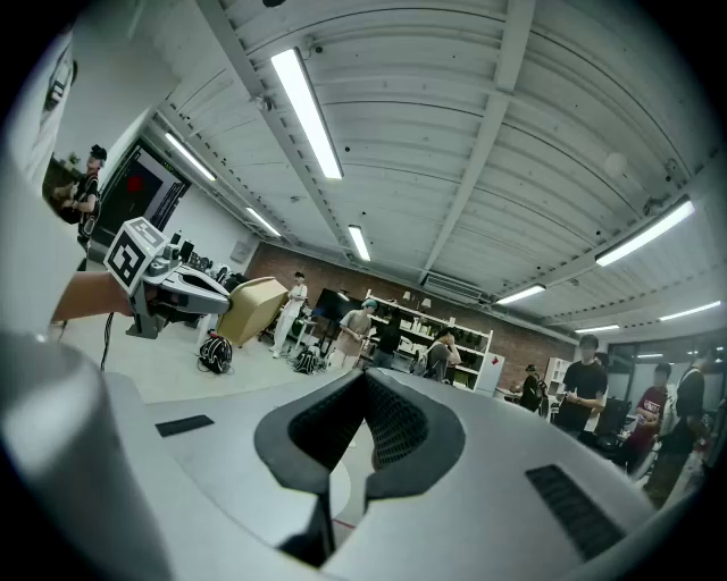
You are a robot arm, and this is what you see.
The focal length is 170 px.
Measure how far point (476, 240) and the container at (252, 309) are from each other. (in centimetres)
The distance is about 298.2 centimetres.
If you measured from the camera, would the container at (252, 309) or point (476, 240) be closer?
the container at (252, 309)
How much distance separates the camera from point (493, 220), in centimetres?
Its depth is about 185.3 centimetres.
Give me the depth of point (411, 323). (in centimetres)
Its depth is about 401.7 centimetres.
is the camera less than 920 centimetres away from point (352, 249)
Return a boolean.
true
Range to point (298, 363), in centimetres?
The camera is 302.5 centimetres from point (298, 363).
